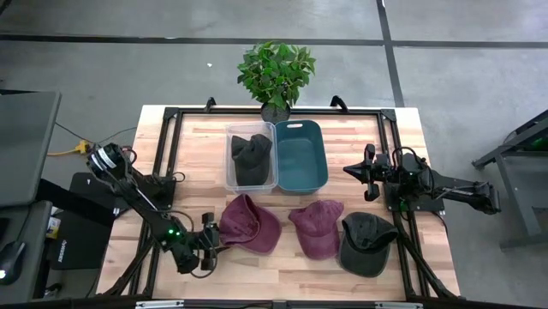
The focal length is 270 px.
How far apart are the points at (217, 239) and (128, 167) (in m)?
0.335
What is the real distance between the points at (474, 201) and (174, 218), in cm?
94.8
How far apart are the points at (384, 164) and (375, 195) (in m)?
0.097
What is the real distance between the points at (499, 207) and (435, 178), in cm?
22.8
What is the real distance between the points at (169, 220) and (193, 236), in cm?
11.7
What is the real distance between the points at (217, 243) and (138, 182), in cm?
30.3
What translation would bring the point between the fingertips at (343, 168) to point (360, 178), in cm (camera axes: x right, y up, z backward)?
5.5, -3.1, 0.4
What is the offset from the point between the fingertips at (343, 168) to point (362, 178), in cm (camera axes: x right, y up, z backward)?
5.8, -3.0, 1.2
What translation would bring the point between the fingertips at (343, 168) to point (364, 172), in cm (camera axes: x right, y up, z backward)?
5.6, -1.2, 3.6
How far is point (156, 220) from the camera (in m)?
0.747
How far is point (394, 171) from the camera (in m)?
0.862
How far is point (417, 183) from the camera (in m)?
0.827
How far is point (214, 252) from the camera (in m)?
0.878
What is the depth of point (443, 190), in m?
0.866
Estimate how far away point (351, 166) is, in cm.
89.4
